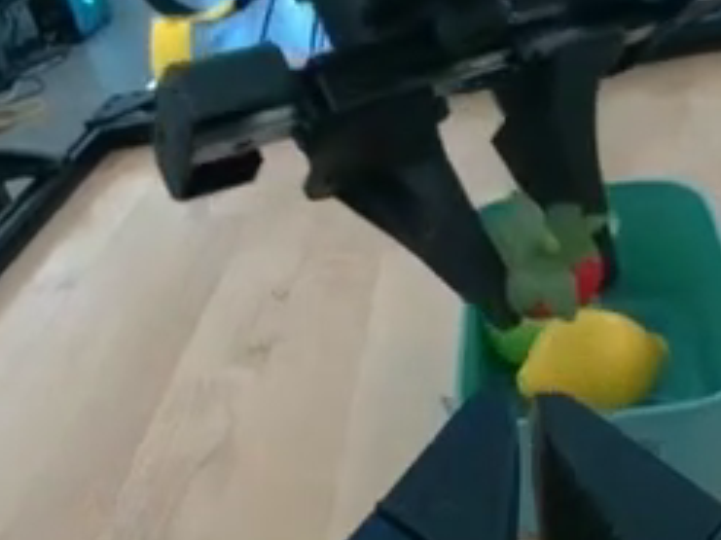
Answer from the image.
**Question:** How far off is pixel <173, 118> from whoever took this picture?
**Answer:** 25.6 cm

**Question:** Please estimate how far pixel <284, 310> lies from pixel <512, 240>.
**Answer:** 23.5 cm

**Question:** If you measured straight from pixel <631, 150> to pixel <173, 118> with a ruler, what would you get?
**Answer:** 37.6 cm

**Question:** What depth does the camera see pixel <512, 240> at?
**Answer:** 27.4 cm

